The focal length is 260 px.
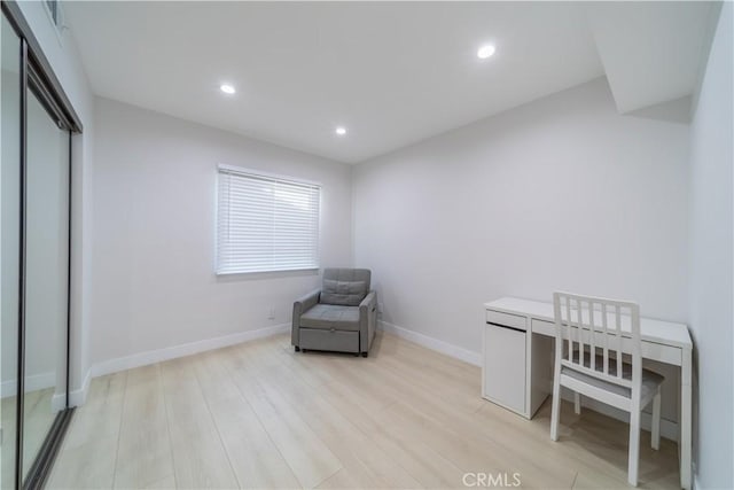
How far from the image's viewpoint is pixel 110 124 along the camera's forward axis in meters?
2.45

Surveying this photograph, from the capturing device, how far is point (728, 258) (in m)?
0.94

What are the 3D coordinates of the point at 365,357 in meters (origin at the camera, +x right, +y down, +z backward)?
(-0.02, 1.23, -2.90)

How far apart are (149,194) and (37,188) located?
1229 mm

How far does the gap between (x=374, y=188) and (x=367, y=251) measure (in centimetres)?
96

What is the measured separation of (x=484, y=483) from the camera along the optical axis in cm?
140

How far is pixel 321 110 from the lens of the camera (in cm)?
262

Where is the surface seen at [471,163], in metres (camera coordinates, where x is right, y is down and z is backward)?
(1.12, -0.87, -2.83)

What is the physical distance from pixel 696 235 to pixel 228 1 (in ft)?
9.38

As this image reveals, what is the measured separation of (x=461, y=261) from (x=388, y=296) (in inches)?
49.9

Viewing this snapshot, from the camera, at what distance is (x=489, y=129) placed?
2.69m

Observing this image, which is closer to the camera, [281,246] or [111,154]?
[111,154]

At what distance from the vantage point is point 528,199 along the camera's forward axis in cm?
241

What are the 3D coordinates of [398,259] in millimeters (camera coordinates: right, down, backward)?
(431, 204, -3613)

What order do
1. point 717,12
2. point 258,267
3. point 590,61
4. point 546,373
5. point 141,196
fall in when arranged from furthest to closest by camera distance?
1. point 258,267
2. point 141,196
3. point 546,373
4. point 590,61
5. point 717,12

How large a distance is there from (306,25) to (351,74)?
508 mm

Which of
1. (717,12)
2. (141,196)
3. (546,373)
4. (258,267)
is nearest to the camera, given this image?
(717,12)

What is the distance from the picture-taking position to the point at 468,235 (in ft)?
9.32

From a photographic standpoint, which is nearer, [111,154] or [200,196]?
[111,154]

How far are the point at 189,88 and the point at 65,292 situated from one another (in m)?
1.84

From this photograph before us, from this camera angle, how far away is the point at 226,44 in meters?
1.75

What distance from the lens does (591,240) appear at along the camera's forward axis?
6.75ft

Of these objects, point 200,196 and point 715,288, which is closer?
point 715,288
